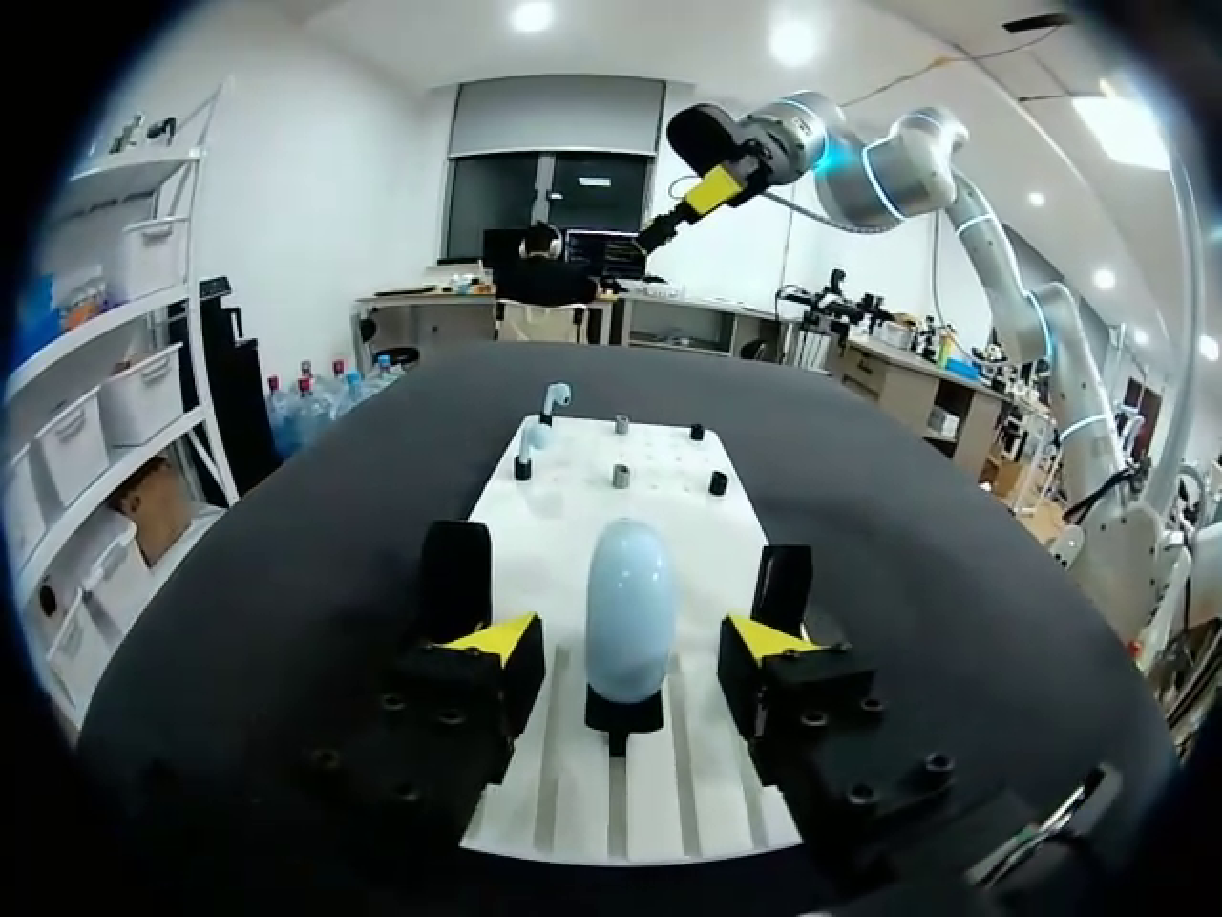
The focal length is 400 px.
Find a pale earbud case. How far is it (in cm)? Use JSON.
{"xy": [629, 593], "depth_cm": 9.4}
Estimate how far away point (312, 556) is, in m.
0.16
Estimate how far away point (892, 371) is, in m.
1.49
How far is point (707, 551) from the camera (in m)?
0.20
